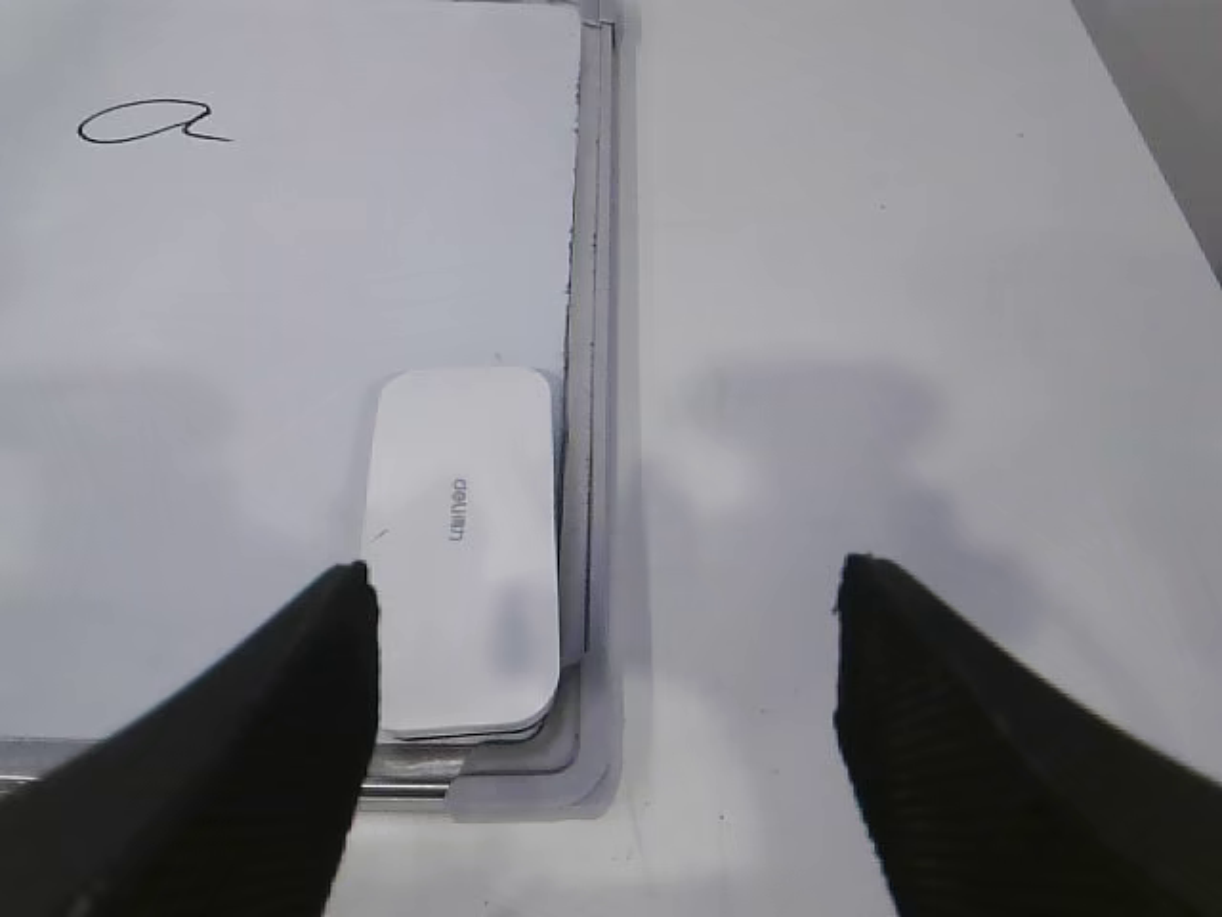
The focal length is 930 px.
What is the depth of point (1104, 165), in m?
0.470
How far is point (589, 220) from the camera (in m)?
0.431
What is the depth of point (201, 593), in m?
0.320
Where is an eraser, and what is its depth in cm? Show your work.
Location: (468, 549)
Edge pixels: (361, 556), (556, 552)
Apparent span = sqrt((556 - 361)^2 + (556 - 552)^2) = 195 px
Actual span ≈ 6.0 cm
Depth = focal length * actual span / apparent span = 930 * 6.0 / 195 = 28.6 cm
